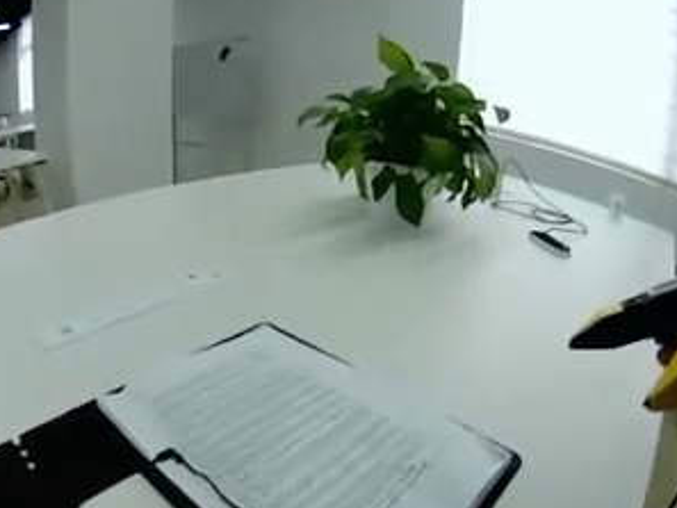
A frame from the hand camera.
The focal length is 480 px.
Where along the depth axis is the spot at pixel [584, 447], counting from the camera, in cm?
about 38.8 centimeters
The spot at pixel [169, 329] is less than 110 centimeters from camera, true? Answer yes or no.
yes
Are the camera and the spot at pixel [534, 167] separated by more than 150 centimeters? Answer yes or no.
yes
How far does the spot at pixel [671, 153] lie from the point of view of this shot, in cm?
about 190.8 centimeters
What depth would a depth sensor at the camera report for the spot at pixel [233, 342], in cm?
about 48.9 centimeters
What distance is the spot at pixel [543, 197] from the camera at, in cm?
about 164.3 centimeters
